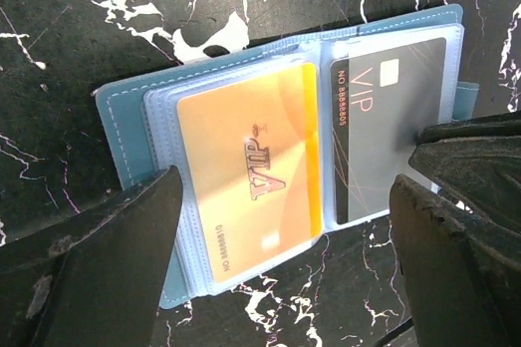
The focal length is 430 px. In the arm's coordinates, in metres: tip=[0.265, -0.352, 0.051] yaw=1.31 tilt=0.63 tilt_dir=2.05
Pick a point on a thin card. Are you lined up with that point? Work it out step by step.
Thin card: at (248, 121)
Going straight down, the gripper lands at: (259, 155)
Gap right in the picture ≈ -0.003 m
Gap up in the picture ≈ 0.016 m
Picture right, in the arm's axes = (cos(yaw), sin(yaw)) = (cos(1.31), sin(1.31)) = (0.258, 0.966)
Picture up, in the arm's axes = (-sin(yaw), cos(yaw)) = (-0.966, 0.258)
Move = gap right × picture right + gap up × picture up = -0.003 × (0.258, 0.966) + 0.016 × (-0.966, 0.258) = (-0.016, 0.001) m
Target = tip + move = (0.265, -0.352) + (-0.016, 0.001) = (0.249, -0.351) m
Length of the move = √((-0.016)² + 0.001²) = 0.016 m
Lined up (within 0.02 m)? 0.016 < 0.02, so yes
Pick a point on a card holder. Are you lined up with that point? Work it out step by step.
Card holder: at (125, 116)
Going straight down, the gripper lands at: (259, 155)
Gap right in the picture ≈ -0.045 m
Gap up in the picture ≈ 0.023 m
Picture right, in the arm's axes = (cos(yaw), sin(yaw)) = (cos(1.31), sin(1.31)) = (0.258, 0.966)
Picture up, in the arm's axes = (-sin(yaw), cos(yaw)) = (-0.966, 0.258)
Move = gap right × picture right + gap up × picture up = -0.045 × (0.258, 0.966) + 0.023 × (-0.966, 0.258) = (-0.034, -0.038) m
Target = tip + move = (0.265, -0.352) + (-0.034, -0.038) = (0.231, -0.390) m
Length of the move = √((-0.034)² + (-0.038)²) = 0.051 m
Lined up (within 0.02 m)? 0.051 ≥ 0.02, so no
